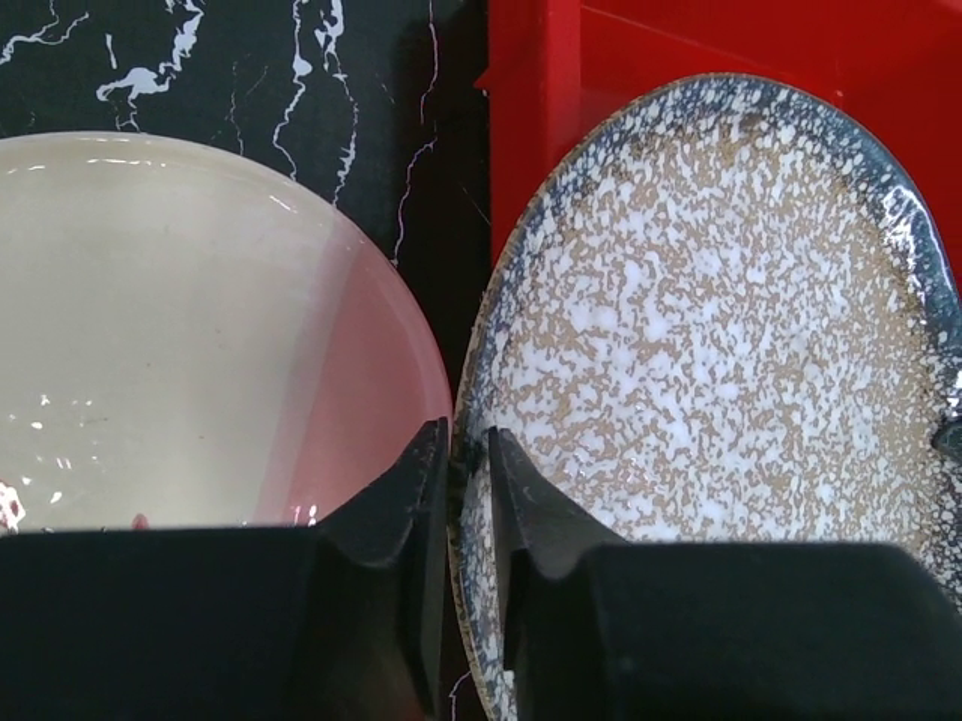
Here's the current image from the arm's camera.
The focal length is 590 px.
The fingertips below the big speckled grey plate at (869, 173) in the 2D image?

yes

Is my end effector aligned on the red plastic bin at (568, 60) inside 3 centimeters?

no

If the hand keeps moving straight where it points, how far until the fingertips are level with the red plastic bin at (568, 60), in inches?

4.5 inches

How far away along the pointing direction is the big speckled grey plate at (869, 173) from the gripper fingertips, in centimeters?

12.5 centimeters

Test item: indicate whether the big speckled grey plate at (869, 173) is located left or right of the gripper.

right

